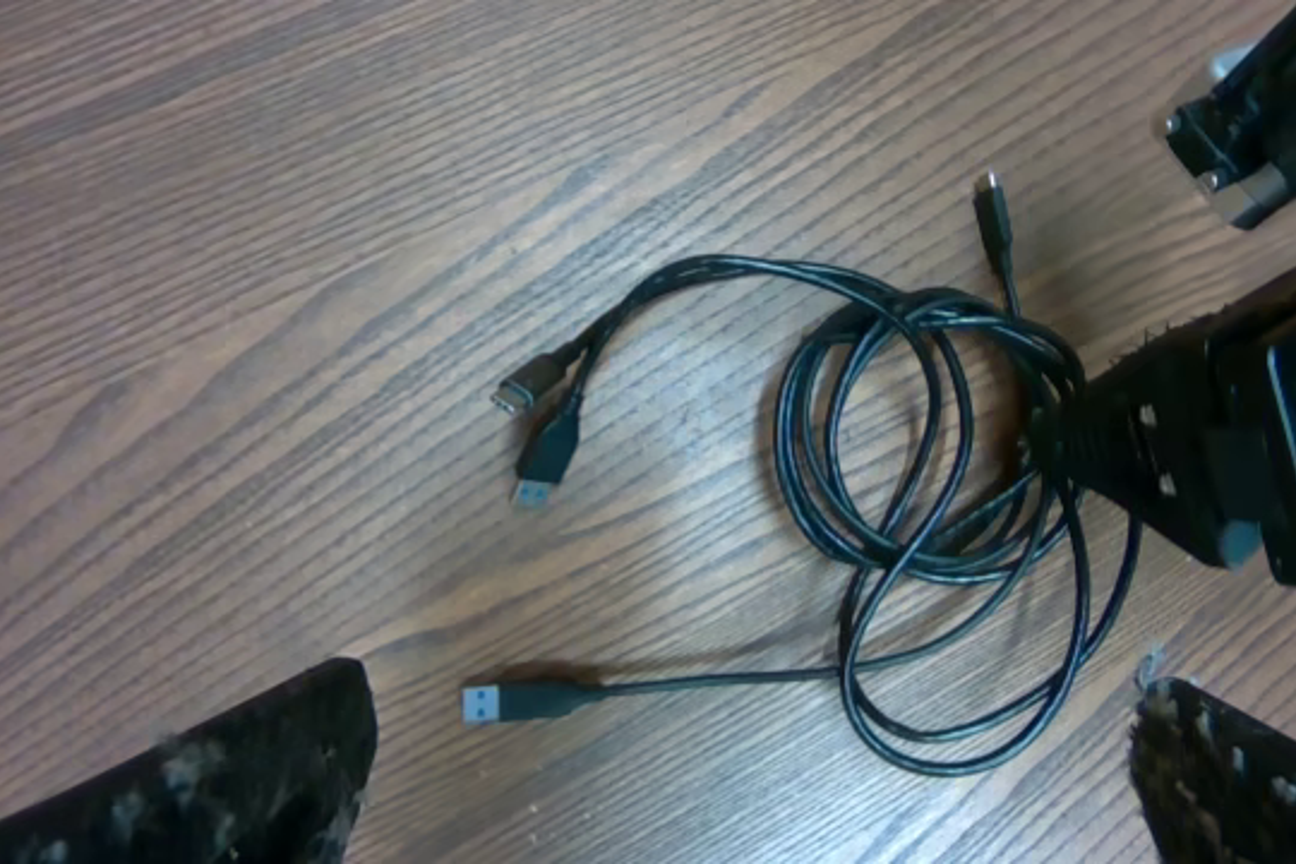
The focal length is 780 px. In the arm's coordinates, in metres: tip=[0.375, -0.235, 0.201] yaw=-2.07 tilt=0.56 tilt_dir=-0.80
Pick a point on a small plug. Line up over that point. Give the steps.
Small plug: at (519, 699)
Spot straight below the gripper: (665, 560)
Gap right in the image ≈ -0.051 m
Gap up in the image ≈ -0.050 m
Image right, in the arm's axes = (cos(yaw), sin(yaw)) = (cos(-2.07), sin(-2.07)) = (-0.479, -0.878)
Image up, in the arm's axes = (-sin(yaw), cos(yaw)) = (0.878, -0.479)
Move = gap right × image right + gap up × image up = -0.051 × (-0.479, -0.878) + (-0.050) × (0.878, -0.479) = (-0.019, 0.069) m
Goal = tip + move = (0.375, -0.235) + (-0.019, 0.069) = (0.356, -0.166) m
Distance to move = √((-0.019)² + 0.069²) = 0.072 m
Lined up already (within 0.02 m)? 0.072 ≥ 0.02, so no
